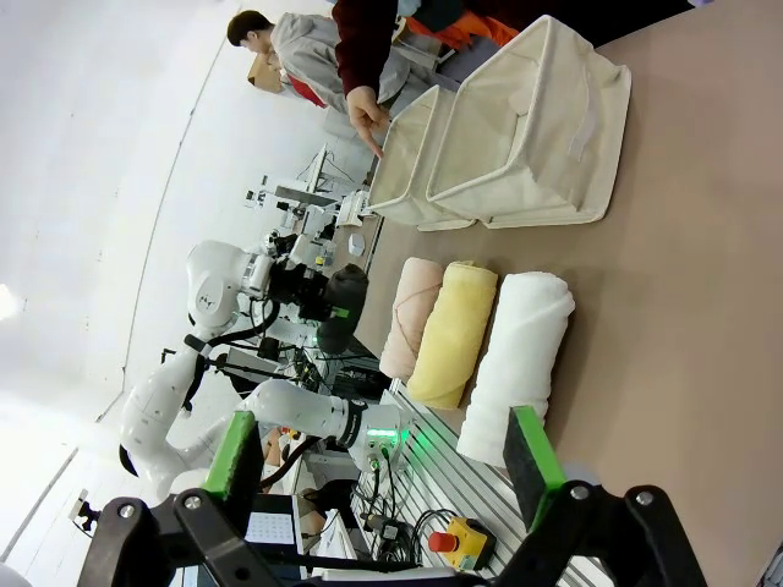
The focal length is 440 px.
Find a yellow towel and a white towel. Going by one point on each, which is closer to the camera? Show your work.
Yellow towel: pixel (458, 321), depth: about 61.5 cm
White towel: pixel (536, 300), depth: about 44.3 cm
Depths: 44.3 < 61.5
Closer: white towel
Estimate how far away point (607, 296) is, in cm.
43.4
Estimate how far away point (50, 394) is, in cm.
387.5
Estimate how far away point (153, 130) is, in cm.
392.1
